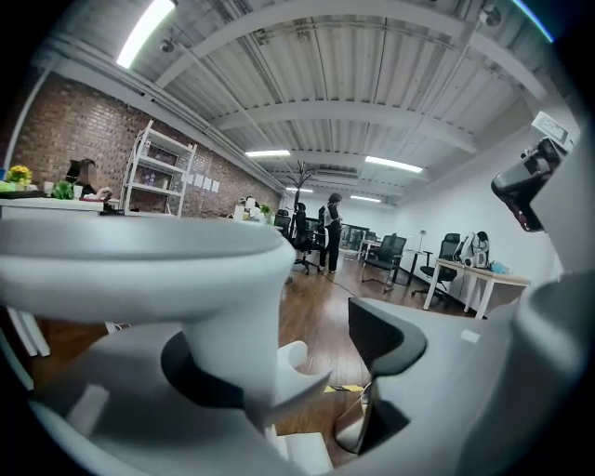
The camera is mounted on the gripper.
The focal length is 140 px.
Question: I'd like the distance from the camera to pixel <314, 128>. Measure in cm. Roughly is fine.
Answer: 269cm

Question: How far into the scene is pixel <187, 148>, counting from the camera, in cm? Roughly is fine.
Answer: 192cm

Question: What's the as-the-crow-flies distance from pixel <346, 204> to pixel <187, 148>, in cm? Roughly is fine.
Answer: 492cm

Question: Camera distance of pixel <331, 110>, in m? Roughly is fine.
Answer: 1.83m

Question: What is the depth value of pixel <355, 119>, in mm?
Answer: 1822mm

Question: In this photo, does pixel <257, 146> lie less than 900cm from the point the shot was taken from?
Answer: yes

